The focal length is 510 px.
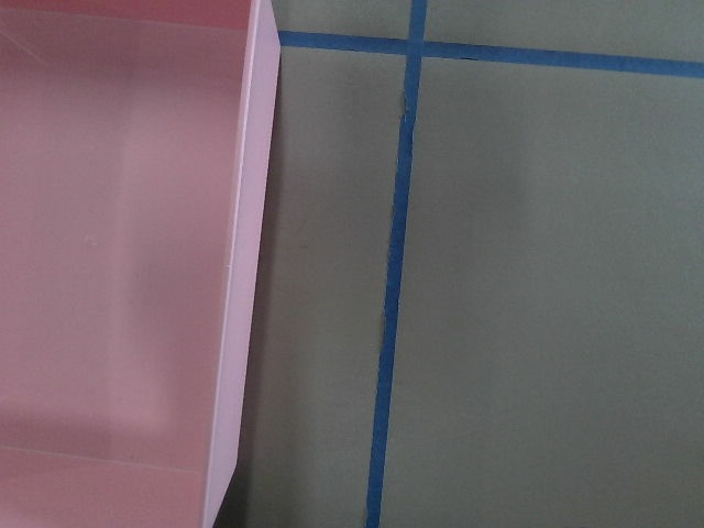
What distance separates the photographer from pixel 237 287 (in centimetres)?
28.0

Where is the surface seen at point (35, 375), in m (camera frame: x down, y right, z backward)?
(0.080, -0.223, -0.357)

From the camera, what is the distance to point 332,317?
35.2 cm

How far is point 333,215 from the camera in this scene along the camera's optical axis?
34.9 centimetres

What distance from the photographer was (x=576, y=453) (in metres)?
0.35

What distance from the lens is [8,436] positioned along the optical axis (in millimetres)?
358

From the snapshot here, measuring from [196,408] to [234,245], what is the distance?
0.16 meters

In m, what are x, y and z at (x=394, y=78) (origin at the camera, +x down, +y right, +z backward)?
(-0.125, 0.028, -0.345)

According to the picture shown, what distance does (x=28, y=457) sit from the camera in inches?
14.02

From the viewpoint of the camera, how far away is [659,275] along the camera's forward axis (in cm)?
34.5

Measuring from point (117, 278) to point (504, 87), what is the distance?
296mm

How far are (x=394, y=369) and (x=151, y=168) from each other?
0.712 feet

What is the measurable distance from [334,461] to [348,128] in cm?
23.1

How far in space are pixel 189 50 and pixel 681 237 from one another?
0.36m

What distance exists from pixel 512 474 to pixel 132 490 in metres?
0.26

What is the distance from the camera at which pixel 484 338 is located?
0.35 m

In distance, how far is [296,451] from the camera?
1.168 ft

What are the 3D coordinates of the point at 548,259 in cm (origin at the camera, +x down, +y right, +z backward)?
(-0.2, 13.3, -34.7)
